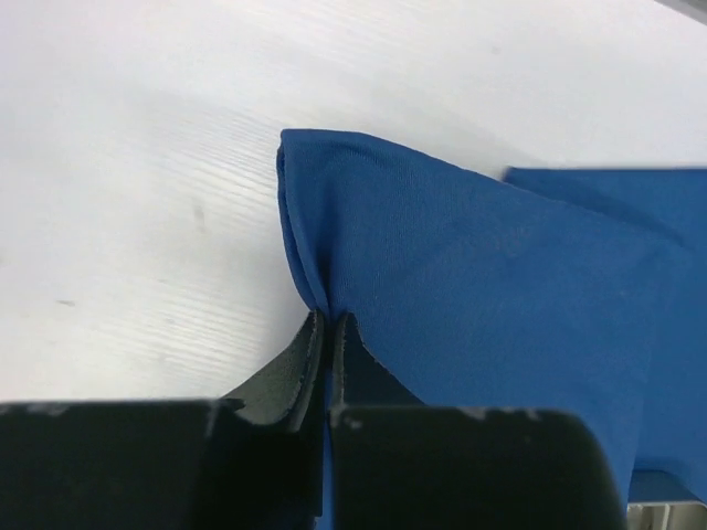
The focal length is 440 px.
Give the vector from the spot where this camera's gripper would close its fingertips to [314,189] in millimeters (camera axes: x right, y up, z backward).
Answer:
(-11, 53, -45)

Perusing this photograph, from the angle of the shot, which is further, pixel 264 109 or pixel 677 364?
pixel 677 364

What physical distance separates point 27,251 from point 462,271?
0.227 m

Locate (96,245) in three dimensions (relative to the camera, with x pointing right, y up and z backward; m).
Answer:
(-0.135, 0.013, -0.228)

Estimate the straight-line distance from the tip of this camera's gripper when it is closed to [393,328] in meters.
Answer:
0.077

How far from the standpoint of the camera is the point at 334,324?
5.13 inches

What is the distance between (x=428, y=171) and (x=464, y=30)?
81 mm

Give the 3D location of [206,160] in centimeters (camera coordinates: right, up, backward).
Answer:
(-7.5, 5.7, -22.5)

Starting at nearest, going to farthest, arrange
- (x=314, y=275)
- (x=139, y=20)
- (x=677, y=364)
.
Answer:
1. (x=314, y=275)
2. (x=139, y=20)
3. (x=677, y=364)

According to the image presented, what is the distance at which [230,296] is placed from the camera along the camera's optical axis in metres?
0.238

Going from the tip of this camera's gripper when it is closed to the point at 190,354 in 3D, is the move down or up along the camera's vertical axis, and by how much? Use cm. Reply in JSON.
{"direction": "down", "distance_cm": 3.0}

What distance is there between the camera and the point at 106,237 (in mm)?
228

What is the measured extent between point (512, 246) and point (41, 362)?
10.35 inches

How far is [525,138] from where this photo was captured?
0.768 feet

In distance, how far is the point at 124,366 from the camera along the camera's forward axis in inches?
9.51

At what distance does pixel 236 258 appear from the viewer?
0.771ft

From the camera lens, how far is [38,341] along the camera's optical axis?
235mm

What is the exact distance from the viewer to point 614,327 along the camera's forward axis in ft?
0.808

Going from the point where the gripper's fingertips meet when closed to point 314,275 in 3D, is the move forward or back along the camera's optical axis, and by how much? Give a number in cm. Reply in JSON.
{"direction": "forward", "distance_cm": 2.9}

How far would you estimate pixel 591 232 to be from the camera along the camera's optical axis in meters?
0.233

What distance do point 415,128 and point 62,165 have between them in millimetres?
183

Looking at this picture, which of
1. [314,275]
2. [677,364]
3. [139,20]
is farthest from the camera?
[677,364]

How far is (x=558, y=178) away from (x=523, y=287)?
64 millimetres

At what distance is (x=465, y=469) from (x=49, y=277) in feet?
0.858

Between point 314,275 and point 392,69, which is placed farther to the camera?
point 392,69

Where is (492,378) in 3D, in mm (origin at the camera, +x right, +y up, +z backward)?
(77, -59, -236)
